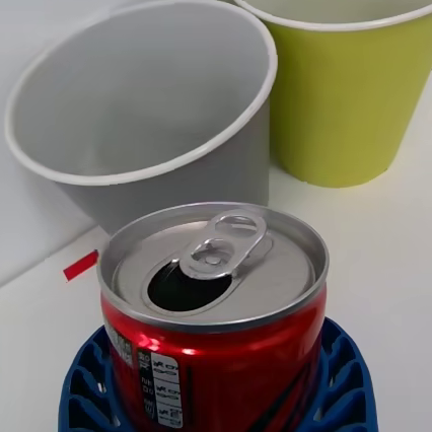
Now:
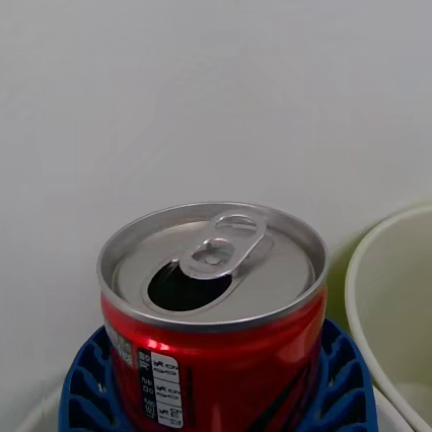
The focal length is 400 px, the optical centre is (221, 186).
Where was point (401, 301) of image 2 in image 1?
[293, 12]
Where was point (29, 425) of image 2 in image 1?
[37, 64]
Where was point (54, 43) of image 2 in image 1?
out of view
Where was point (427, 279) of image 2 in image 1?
out of view
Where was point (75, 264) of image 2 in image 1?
out of view
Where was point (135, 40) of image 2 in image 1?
out of view
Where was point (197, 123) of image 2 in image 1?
out of view
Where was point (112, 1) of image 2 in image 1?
out of view
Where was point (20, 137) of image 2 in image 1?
out of view
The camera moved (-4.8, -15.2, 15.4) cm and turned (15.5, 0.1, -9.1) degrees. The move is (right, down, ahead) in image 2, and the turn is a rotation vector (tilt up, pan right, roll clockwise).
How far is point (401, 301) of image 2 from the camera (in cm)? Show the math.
Match in image 1: (293, 12)
Lens distortion: small
Corrected for the turn = (293, 12) rotated by (-15.5, -0.1, 9.1) degrees = (304, 142)
Shift in y = 142 - 301 = -159 px
Pixels from centre = 142 - 186 = -44 px
Depth = (focal length * move down - pixels from centre * move ahead) / shift = (400 * (-15.2) - (-44) * 15.4) / (-159) = (-6080 - (-677.6)) / (-159) = -5402.4 / (-159) = 34.0 cm
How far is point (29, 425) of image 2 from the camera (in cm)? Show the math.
Match in image 1: (37, 64)
Lens distortion: small
Corrected for the turn = (37, 64) rotated by (-15.5, -0.1, 9.1) degrees = (58, 150)
Shift in y = 150 - 425 = -275 px
Pixels from centre = 150 - 186 = -36 px
Depth = (focal length * move down - pixels from centre * move ahead) / shift = (400 * (-15.2) - (-36) * 15.4) / (-275) = (-6080 - (-554.4)) / (-275) = -5525.6 / (-275) = 20.1 cm
